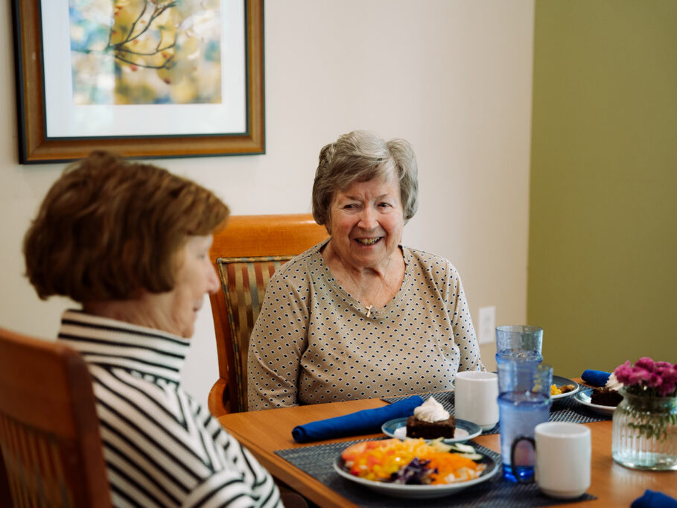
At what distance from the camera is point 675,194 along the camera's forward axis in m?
2.90

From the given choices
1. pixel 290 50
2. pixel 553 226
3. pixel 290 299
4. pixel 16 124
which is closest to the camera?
pixel 290 299

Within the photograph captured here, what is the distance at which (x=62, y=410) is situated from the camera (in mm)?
865

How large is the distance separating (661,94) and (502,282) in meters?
0.99

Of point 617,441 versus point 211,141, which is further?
point 211,141

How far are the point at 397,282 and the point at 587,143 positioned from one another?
1.46 meters

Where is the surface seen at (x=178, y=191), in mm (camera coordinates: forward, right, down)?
(1099, -207, -81)

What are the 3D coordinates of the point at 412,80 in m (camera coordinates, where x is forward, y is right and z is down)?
(3.15, 0.28, -0.65)

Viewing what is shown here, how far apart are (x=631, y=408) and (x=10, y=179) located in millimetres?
1828

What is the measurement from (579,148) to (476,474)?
224 centimetres

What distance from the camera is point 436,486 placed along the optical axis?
1238mm

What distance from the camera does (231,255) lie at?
224 centimetres

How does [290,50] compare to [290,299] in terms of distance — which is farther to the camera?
[290,50]

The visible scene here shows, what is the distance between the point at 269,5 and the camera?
9.25 ft

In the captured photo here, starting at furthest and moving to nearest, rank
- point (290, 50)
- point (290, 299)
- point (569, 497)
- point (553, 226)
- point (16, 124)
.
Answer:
point (553, 226)
point (290, 50)
point (16, 124)
point (290, 299)
point (569, 497)

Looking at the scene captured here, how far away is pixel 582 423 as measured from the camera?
5.36 feet

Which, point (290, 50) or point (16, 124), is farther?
point (290, 50)

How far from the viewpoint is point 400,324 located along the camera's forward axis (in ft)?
6.74

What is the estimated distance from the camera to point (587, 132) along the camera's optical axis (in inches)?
127

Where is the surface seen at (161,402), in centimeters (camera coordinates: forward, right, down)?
(101, -21, 18)

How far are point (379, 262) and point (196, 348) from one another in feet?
3.14

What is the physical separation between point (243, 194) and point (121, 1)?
0.71 metres

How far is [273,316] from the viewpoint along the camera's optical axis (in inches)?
78.5
